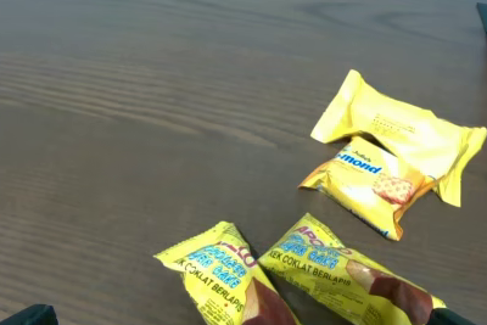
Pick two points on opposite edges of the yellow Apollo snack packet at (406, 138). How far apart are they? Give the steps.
Physical span ≈ 10.9 cm
Edges: (329, 104), (465, 165)
Span in pixels = √((465 - 329)² + (165 - 104)²) = 149 px
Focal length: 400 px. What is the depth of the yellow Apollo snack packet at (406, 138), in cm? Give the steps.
Depth = focal length · physical span / span in pixels = 400 · 10.9 / 149 = 29.3 cm
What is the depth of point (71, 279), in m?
0.23
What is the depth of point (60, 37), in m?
0.42
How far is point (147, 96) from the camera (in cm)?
35.3
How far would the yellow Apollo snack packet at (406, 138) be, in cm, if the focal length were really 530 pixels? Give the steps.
Depth = focal length · physical span / span in pixels = 530 · 10.9 / 149 = 38.8 cm
